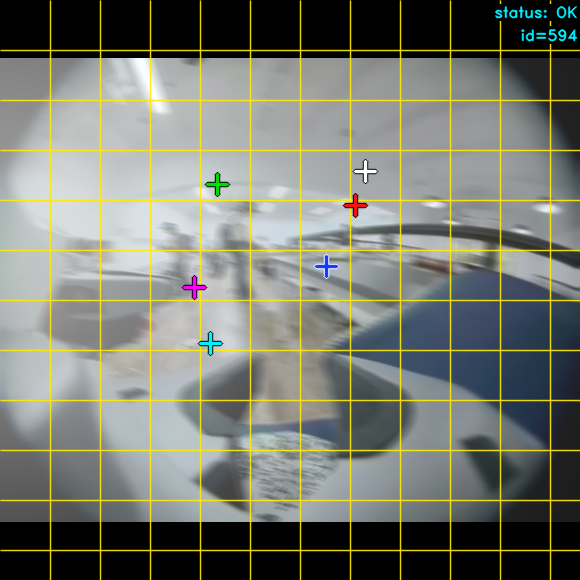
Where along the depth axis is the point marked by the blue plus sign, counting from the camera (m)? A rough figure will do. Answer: 0.49 meters
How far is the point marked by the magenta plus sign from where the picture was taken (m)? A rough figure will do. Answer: 3.14 meters
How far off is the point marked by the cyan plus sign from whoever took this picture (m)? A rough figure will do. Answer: 1.19 meters
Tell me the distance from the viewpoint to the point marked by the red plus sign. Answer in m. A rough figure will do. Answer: 0.87 meters
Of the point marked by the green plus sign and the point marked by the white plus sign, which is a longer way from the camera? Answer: the point marked by the white plus sign
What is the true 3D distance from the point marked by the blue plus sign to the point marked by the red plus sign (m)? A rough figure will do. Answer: 0.75 meters
